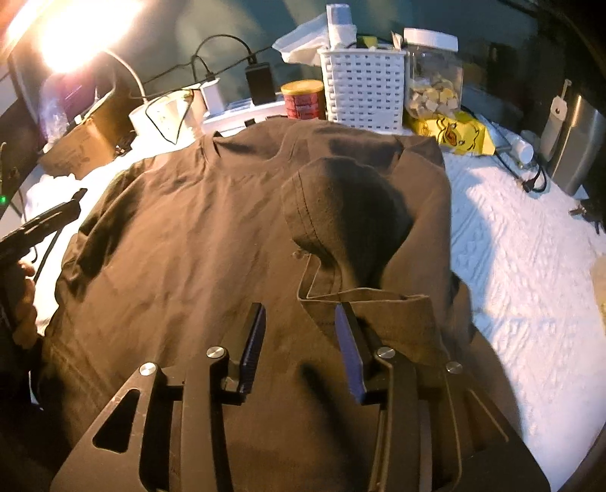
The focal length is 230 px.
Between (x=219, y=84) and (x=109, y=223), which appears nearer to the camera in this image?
(x=109, y=223)

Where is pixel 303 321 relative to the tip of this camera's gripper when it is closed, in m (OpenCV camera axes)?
(0.001, 0.011, 0.013)

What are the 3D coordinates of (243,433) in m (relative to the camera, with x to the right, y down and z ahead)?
(-0.034, 0.110, 0.103)

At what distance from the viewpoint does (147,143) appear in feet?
1.224

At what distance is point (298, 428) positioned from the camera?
0.103m

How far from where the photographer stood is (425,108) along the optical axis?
0.670ft

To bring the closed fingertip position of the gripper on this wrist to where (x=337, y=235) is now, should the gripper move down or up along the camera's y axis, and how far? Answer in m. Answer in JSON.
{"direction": "up", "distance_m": 0.043}

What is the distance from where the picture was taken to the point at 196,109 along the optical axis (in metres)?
0.301

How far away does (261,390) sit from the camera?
0.119 metres

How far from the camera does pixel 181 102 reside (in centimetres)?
28.5

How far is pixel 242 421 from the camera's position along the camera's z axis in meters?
0.108

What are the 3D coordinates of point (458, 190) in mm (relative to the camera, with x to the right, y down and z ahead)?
(156, -56, 188)

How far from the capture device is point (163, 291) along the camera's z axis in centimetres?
16.9

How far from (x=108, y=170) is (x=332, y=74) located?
46.1 cm

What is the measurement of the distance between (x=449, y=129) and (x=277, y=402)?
0.980ft

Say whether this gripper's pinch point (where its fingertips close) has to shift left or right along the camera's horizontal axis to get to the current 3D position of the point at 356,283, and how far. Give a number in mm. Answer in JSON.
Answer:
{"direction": "right", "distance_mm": 32}

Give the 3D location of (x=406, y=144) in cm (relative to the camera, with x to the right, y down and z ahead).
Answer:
(10.7, -10.4, 20.2)

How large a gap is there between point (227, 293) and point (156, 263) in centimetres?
8.6

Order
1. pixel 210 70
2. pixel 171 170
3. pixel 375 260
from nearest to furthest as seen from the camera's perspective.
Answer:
pixel 375 260
pixel 171 170
pixel 210 70

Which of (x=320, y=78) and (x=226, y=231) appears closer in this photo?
(x=226, y=231)

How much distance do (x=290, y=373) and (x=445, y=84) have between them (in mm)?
310

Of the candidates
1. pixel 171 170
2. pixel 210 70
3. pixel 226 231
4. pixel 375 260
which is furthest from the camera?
pixel 210 70

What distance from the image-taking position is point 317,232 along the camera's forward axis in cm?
13.7

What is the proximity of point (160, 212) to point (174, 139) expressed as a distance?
214 mm

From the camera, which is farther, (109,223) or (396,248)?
(109,223)

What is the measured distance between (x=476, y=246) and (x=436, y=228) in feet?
0.182

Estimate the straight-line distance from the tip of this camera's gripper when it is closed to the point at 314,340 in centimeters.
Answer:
2.2
